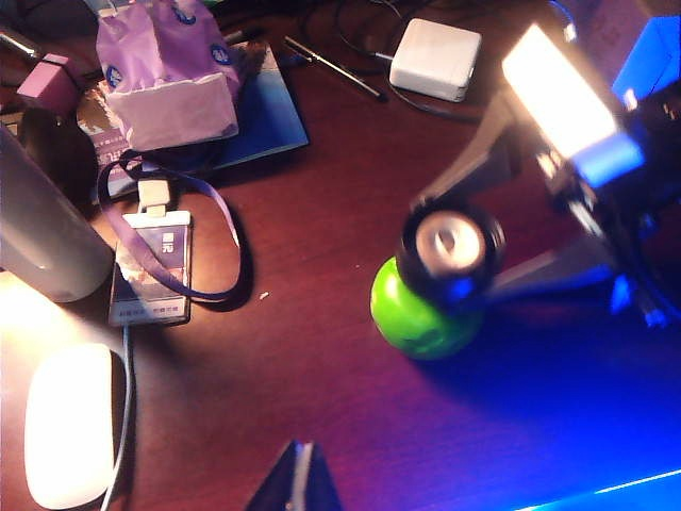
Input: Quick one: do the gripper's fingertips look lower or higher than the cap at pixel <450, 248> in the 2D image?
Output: lower
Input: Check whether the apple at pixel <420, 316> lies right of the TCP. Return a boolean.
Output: true
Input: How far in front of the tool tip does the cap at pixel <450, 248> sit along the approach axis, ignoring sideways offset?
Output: 18.7 centimetres
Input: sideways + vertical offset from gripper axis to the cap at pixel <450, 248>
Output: right 6.7 centimetres / down 5.4 centimetres
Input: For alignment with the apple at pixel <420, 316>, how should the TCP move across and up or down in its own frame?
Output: right 5.3 centimetres / down 10.5 centimetres
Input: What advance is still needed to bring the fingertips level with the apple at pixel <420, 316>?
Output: 18.8 centimetres
